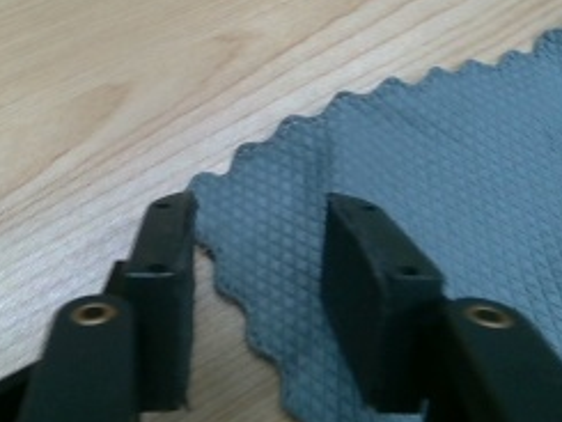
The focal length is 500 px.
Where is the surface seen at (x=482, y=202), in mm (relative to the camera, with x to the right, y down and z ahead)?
(48, -2, 129)

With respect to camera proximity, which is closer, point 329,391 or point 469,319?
point 469,319

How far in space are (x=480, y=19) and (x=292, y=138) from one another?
7.2 centimetres

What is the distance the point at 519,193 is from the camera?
5.15 inches

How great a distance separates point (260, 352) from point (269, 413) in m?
0.012

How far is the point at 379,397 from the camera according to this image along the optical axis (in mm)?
77

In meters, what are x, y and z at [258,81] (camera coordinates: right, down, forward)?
(-0.007, -0.035, 0.134)

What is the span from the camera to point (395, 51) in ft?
0.475

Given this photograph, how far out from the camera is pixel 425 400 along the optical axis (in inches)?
2.98

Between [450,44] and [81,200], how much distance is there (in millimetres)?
111

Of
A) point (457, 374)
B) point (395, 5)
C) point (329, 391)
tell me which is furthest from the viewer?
point (395, 5)

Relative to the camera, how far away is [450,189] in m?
0.129

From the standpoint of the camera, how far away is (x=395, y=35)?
14.7cm

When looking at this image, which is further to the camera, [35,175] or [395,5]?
[395,5]

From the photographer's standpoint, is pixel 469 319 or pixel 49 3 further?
pixel 49 3

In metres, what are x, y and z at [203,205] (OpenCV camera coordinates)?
(-0.018, -0.001, 0.114)

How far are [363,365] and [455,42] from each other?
0.106 meters

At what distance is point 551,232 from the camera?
0.128m

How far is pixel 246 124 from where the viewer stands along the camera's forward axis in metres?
0.128

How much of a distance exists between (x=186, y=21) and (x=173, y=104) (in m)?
0.029

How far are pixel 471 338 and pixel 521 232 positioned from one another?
0.070m

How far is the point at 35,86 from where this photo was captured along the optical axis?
0.408 ft

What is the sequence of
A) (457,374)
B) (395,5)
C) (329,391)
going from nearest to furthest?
(457,374) < (329,391) < (395,5)
